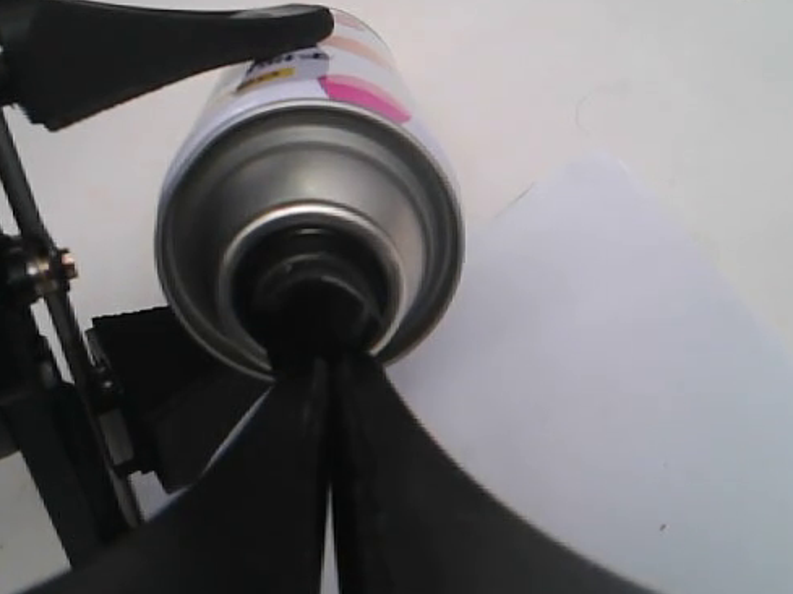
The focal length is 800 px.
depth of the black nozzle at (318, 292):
0.129 m.
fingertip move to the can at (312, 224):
Left by 0.003 m, up by 0.027 m, forward by 0.027 m.
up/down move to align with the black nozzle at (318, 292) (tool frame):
Up by 0.019 m.
